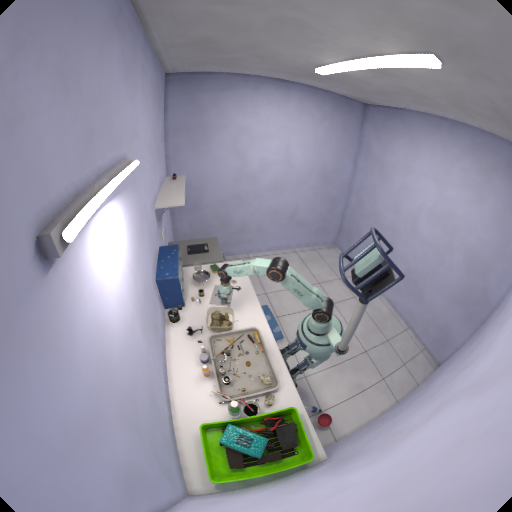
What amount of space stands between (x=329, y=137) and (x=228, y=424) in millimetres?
3308

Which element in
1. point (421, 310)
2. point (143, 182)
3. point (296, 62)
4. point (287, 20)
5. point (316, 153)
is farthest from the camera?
point (316, 153)

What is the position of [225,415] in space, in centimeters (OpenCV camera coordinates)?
(-16.1, 84.0, 88.7)

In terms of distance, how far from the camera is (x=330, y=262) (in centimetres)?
336.4

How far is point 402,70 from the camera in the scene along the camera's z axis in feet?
2.596

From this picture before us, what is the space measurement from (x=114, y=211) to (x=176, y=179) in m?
1.585

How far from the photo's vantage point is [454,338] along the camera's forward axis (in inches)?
61.08

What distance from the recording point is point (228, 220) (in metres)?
2.940

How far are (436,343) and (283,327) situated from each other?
202.1 centimetres

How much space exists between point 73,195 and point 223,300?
114.9 cm

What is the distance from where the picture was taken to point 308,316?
54.34 inches

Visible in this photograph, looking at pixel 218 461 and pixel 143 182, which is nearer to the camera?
pixel 218 461

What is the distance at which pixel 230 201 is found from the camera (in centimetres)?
277.9

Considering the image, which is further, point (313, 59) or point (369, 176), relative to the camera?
point (369, 176)

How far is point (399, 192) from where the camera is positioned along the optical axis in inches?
88.92

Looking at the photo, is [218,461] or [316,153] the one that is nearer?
[218,461]

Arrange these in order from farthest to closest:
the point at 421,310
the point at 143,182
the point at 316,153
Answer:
the point at 316,153 → the point at 421,310 → the point at 143,182

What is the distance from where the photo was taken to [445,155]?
1473 mm

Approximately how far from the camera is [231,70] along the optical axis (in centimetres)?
168.1

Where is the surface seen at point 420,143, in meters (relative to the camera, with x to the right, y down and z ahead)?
(1.979, -1.353, 1.746)

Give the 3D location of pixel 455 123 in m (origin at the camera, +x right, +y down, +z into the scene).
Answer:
(2.130, -1.415, 1.202)

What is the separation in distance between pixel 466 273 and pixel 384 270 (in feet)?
6.587

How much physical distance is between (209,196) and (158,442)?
8.543 ft
